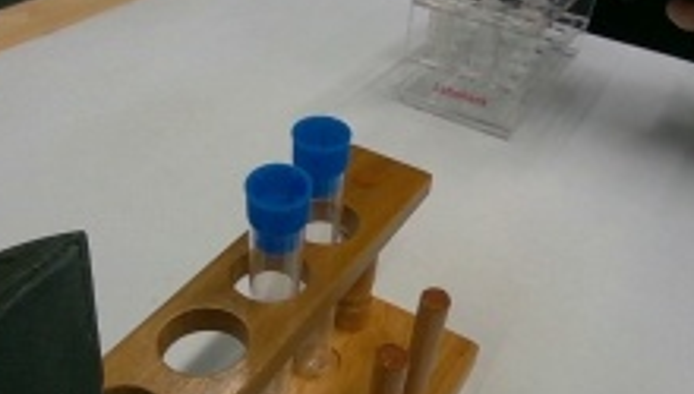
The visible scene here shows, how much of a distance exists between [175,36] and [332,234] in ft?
1.166

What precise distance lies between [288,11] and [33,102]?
0.225m

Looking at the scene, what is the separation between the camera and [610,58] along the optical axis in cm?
54.4

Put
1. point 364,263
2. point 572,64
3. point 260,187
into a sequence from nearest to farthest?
point 260,187, point 364,263, point 572,64

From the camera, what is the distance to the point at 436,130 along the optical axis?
43.5 cm

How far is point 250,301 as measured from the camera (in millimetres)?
185

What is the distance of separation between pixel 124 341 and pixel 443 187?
0.244 metres

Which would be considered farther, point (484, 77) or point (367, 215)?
point (484, 77)

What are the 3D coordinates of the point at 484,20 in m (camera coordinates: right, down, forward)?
(0.081, -0.104, 0.409)

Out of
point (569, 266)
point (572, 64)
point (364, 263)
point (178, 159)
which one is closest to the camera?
point (364, 263)

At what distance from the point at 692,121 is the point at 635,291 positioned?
202 millimetres

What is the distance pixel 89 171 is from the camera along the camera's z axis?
37.3 centimetres

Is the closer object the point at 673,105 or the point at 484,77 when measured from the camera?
the point at 484,77

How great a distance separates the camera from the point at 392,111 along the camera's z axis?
1.478 feet

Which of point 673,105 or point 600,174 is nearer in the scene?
point 600,174

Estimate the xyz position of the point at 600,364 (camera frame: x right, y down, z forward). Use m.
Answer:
(0.110, 0.072, 0.289)

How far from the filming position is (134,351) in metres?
0.168

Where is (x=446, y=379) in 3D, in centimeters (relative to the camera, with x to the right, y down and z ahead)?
(3.8, 7.0, 25.7)

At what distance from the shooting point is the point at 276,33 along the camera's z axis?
1.754 ft

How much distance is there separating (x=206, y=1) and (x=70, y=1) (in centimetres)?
12.1

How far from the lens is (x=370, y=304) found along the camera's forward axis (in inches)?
10.68

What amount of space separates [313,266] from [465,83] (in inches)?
10.49

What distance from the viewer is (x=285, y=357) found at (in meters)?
0.180
